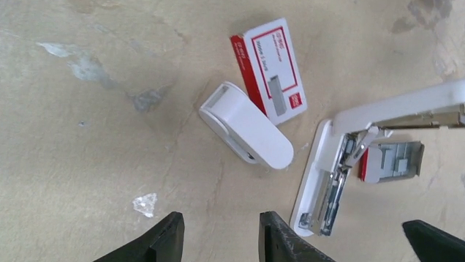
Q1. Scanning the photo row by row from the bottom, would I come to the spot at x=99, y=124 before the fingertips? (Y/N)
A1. N.

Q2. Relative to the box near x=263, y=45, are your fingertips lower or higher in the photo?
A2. Lower.

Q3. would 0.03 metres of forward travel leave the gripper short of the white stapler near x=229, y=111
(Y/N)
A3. Y.

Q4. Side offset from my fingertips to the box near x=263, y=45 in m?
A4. 0.023 right

